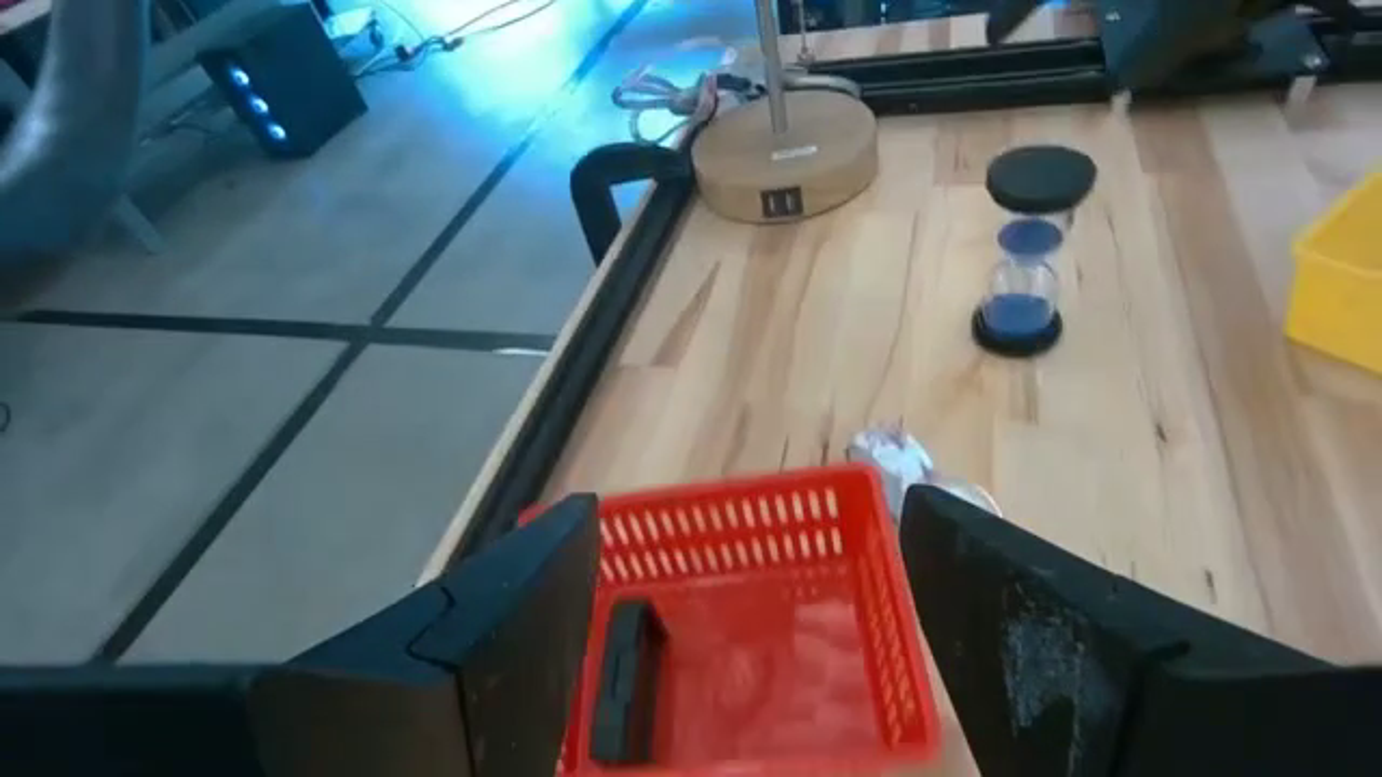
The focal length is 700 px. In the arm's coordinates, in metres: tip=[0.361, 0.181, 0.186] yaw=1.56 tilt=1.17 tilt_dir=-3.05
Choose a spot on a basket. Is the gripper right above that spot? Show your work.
Basket: pixel (735, 583)
Spot straight below the gripper: below the picture
Error right in the picture ≈ -0.040 m
Error up in the picture ≈ 0.105 m
Picture right, in the arm's axes = (cos(yaw), sin(yaw)) = (cos(1.56), sin(1.56)) = (0.011, 1.000)
Picture up, in the arm's axes = (-sin(yaw), cos(yaw)) = (-1.000, 0.011)
Move = error right × picture right + error up × picture up = -0.040 × (0.011, 1.000) + 0.105 × (-1.000, 0.011) = (-0.105, -0.039) m
New position = tip + move = (0.361, 0.181) + (-0.105, -0.039) = (0.256, 0.142) m
Distance to move = √((-0.105)² + (-0.039)²) = 0.112 m
Lined up (within 0.02 m)? 0.112 ≥ 0.02, so no
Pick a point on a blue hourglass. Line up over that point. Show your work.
Blue hourglass: pixel (1026, 247)
Spot straight below the gripper: below the picture
Error right in the picture ≈ 0.122 m
Error up in the picture ≈ 0.227 m
Picture right, in the arm's axes = (cos(yaw), sin(yaw)) = (cos(1.56), sin(1.56)) = (0.011, 1.000)
Picture up, in the arm's axes = (-sin(yaw), cos(yaw)) = (-1.000, 0.011)
Move = error right × picture right + error up × picture up = 0.122 × (0.011, 1.000) + 0.227 × (-1.000, 0.011) = (-0.226, 0.124) m
New position = tip + move = (0.361, 0.181) + (-0.226, 0.124) = (0.135, 0.305) m
Distance to move = √((-0.226)² + 0.124²) = 0.258 m
Lined up already (within 0.02 m)? 0.258 ≥ 0.02, so no
